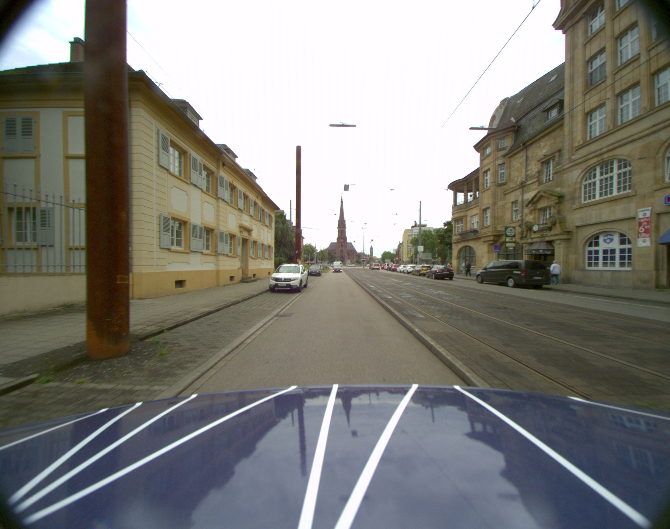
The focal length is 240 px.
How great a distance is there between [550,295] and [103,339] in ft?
56.9

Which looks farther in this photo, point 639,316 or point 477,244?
point 477,244

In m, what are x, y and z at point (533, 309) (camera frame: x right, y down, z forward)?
(6.54, 1.39, 7.81)

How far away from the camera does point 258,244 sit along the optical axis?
19.7 metres

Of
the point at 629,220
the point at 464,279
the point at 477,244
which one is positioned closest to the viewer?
the point at 629,220

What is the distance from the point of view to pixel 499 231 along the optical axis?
23.3 meters

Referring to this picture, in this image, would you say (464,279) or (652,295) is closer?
(652,295)

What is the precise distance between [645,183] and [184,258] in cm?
2373

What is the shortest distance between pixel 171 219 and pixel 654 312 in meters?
18.4

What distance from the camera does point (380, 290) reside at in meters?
13.2

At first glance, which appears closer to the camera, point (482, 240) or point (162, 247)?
point (162, 247)

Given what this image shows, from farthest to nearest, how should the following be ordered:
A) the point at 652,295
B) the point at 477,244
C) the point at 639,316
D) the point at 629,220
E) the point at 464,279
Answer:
the point at 477,244, the point at 464,279, the point at 629,220, the point at 652,295, the point at 639,316

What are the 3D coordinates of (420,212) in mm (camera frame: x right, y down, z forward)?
(15368, -10040, 42948)

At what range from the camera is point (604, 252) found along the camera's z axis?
14.9m

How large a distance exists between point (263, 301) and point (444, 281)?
1589cm

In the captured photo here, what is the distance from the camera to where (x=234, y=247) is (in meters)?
15.5

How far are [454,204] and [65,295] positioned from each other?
117 ft

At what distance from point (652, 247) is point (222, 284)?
23248mm

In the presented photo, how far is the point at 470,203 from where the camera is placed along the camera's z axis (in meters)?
29.3

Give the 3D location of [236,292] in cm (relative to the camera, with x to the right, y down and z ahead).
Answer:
(-514, 131, 1212)

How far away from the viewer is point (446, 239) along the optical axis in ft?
153

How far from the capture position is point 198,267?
38.4 ft

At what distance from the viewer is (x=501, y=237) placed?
23676 millimetres
